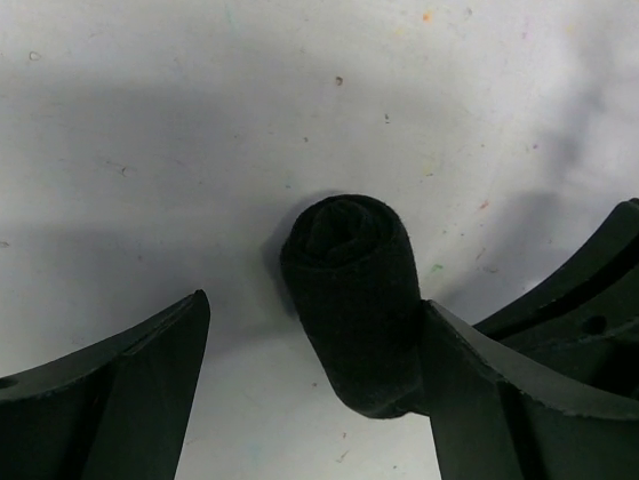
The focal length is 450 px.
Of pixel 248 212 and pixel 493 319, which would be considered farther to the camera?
pixel 493 319

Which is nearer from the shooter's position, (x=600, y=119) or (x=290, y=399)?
(x=290, y=399)

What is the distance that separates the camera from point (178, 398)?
0.393 feet

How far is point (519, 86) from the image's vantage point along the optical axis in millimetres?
204

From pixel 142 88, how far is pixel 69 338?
7.8cm

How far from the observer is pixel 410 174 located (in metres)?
0.187

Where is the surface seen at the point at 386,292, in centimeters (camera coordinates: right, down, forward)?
(2.2, 1.7, 14.8)

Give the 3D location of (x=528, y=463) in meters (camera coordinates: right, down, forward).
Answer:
(0.031, 0.033, 0.064)

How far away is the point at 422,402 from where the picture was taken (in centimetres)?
17.8

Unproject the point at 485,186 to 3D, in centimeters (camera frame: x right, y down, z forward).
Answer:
(8.0, -2.6, 21.4)

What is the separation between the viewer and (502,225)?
232 millimetres

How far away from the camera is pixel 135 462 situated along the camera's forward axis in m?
0.095

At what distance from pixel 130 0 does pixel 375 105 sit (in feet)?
0.282

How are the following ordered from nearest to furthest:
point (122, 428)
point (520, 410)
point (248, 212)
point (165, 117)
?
point (520, 410) < point (122, 428) < point (165, 117) < point (248, 212)

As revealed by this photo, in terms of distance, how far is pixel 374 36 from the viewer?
0.157 metres

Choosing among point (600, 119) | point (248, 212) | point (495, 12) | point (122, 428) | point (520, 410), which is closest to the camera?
point (520, 410)

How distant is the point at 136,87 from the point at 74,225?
42 mm

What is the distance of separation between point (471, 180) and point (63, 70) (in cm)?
16.5

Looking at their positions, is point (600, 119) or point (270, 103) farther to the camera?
point (600, 119)

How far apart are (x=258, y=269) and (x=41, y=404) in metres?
0.101

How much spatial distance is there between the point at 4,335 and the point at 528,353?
0.171 m

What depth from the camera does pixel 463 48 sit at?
0.588ft

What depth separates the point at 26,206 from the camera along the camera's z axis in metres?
0.120
